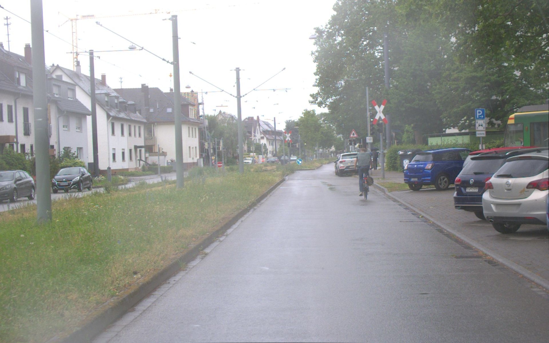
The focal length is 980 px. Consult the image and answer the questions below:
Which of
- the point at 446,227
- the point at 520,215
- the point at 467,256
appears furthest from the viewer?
the point at 446,227

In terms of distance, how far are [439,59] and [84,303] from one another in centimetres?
5691

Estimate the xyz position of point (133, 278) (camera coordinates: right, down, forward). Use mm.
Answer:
(-1617, 1276, 11358)

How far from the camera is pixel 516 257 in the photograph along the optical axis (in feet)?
46.9

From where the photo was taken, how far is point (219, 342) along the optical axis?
8227 millimetres

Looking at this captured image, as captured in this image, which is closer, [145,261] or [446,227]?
[145,261]

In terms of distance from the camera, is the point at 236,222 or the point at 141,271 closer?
the point at 141,271

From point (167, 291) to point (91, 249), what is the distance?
6.83ft

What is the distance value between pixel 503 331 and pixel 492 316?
0.69 meters

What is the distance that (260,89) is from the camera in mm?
62749

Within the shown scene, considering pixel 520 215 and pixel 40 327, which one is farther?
pixel 520 215

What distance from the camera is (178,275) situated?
501 inches

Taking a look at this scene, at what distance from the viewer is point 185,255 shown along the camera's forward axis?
46.6ft

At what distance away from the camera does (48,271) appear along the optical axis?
36.1 ft

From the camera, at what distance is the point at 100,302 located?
374 inches

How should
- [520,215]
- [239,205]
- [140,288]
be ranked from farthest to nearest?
[239,205] > [520,215] > [140,288]

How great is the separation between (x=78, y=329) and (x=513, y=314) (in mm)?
4213

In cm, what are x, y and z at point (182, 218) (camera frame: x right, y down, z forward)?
(-184, 102, 2004)

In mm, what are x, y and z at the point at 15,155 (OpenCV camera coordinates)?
(-17379, -873, 66078)

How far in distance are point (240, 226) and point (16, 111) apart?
5123 cm

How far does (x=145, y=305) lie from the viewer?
10.3 meters

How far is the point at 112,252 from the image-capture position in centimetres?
1307

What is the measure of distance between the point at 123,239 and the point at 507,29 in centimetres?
2566
